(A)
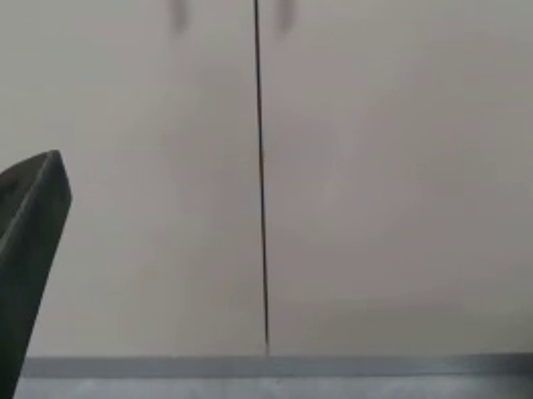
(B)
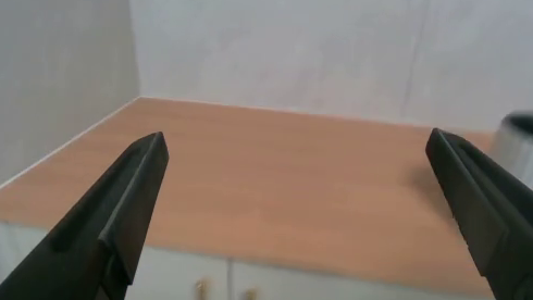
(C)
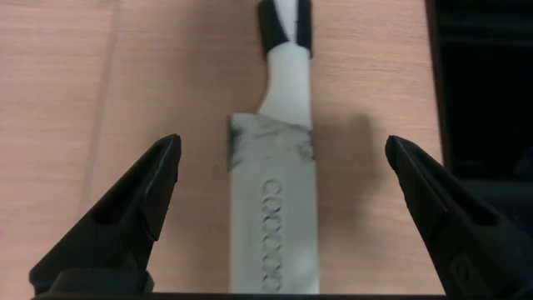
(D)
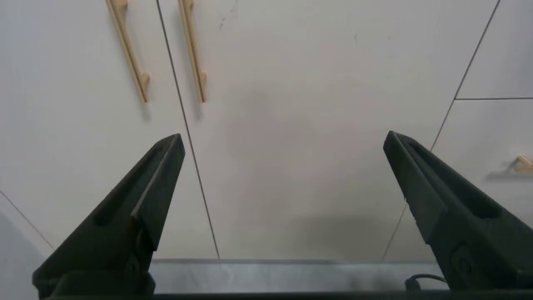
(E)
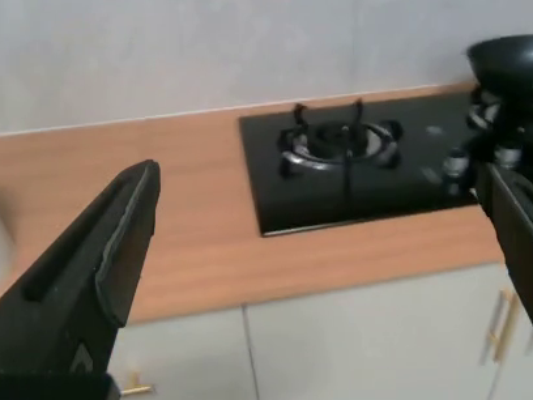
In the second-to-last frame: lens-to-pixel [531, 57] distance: 0.349m
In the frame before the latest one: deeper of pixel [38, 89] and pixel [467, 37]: pixel [38, 89]
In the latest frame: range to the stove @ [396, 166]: 0.696m
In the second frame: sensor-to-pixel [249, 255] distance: 0.515m
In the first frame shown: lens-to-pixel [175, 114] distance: 0.578m
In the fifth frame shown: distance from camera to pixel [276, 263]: 0.534m
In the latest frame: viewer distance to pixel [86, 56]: 0.904m
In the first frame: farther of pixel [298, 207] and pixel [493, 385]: pixel [493, 385]
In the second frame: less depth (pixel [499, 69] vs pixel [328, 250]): pixel [328, 250]
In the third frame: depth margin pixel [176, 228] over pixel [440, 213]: 0.069m
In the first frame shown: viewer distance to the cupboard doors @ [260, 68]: 0.548m
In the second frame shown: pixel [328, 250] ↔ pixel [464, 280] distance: 0.191m
